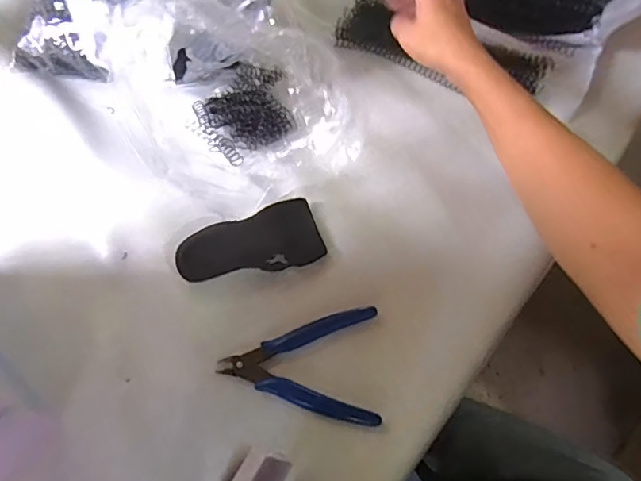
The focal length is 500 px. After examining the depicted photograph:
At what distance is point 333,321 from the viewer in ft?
1.342

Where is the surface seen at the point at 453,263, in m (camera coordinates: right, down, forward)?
(0.111, 0.018, 0.422)

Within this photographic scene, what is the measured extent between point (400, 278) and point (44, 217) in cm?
32.8

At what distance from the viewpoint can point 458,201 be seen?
0.448 metres

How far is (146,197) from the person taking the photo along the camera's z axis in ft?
1.525

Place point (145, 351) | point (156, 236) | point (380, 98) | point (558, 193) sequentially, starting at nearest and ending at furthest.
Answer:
point (558, 193), point (145, 351), point (156, 236), point (380, 98)

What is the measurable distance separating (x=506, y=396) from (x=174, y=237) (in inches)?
37.17

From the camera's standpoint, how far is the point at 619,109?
0.484 metres

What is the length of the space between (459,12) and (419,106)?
0.366 feet

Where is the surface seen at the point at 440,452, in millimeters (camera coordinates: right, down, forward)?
(119, 206, 515)

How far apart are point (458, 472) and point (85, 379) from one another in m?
0.344

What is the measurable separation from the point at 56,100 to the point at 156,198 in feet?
0.575

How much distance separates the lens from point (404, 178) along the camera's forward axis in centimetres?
46.4

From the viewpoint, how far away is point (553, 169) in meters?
0.353

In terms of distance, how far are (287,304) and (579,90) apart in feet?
1.162

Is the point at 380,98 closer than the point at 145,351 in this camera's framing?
No

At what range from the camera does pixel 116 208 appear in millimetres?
465

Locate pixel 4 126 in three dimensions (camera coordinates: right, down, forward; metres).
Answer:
(-0.327, -0.119, 0.516)

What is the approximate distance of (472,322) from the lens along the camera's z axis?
39.5cm

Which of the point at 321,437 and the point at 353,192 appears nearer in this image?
the point at 321,437

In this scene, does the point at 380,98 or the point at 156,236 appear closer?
the point at 156,236

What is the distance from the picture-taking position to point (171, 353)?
1.322 feet

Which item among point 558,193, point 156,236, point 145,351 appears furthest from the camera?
point 156,236
